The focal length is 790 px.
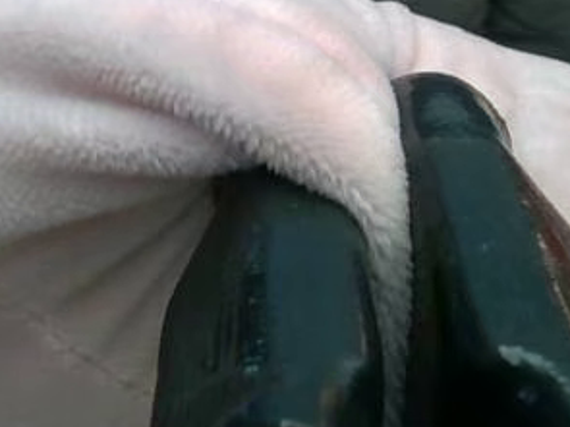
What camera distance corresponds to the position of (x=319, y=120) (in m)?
0.07

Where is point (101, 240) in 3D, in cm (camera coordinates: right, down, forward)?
(-2.0, 0.3, 8.2)

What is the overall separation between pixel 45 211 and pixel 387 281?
3.4cm

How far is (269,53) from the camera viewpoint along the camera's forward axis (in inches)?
2.70

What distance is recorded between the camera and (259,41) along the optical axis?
7.0cm

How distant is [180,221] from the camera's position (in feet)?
0.26

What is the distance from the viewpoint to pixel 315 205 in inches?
2.56

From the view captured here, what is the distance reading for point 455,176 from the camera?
0.07 m

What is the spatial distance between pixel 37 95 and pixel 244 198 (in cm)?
2.4

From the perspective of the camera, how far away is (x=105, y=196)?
75 millimetres

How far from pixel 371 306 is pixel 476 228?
0.036 ft

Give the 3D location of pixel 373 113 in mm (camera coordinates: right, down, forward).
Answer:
(8, -9, 70)

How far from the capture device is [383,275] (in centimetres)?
6.7

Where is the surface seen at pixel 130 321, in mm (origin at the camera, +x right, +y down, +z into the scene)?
(-18, 12, 88)

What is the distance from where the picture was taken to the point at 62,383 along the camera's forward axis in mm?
90

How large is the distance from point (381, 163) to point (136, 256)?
0.102 feet
